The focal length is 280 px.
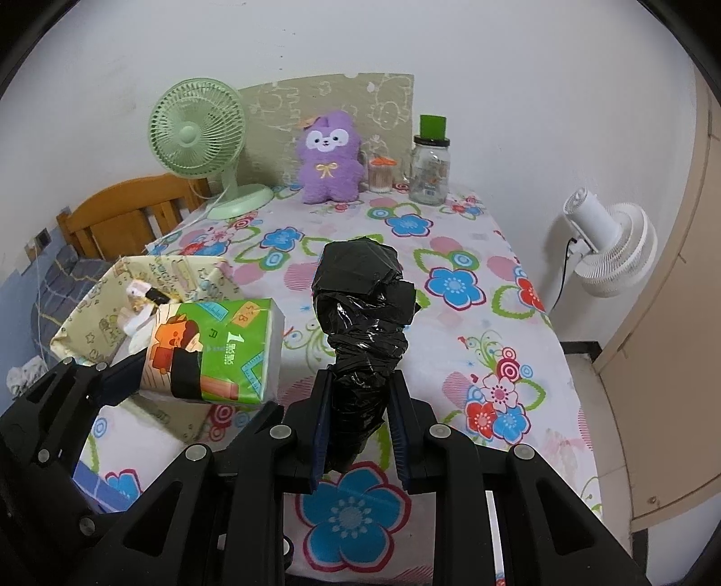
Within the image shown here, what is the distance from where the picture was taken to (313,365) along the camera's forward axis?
0.870ft

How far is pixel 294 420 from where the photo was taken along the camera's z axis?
8.6 cm

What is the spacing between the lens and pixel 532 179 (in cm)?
57.1

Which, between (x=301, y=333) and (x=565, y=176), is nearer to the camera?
(x=301, y=333)

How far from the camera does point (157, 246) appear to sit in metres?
0.480

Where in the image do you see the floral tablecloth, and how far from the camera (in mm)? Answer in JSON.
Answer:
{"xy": [450, 252], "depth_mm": 401}

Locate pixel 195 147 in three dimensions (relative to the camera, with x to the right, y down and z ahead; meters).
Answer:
(-0.301, -0.298, 0.384)

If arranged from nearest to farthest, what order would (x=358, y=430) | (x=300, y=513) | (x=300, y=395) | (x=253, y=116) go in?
(x=358, y=430) < (x=300, y=513) < (x=300, y=395) < (x=253, y=116)

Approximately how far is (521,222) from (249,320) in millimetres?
785

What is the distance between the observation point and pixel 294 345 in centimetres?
28.3

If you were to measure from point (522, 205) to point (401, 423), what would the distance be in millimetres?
765

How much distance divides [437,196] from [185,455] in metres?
0.566

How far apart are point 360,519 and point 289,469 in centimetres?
14.7

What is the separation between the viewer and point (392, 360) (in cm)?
10.9

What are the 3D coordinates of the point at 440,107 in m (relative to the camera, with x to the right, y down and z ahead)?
(0.188, -0.460, 0.494)

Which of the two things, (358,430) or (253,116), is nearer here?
(358,430)

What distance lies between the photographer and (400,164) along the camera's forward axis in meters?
0.604

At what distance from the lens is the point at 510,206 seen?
637 millimetres
